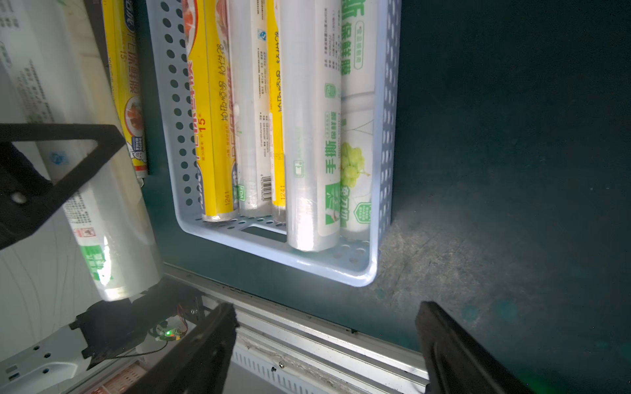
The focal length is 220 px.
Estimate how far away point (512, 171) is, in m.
0.178
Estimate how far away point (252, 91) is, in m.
0.233
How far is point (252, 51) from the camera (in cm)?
22.5
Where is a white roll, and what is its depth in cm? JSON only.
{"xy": [310, 30], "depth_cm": 15.1}
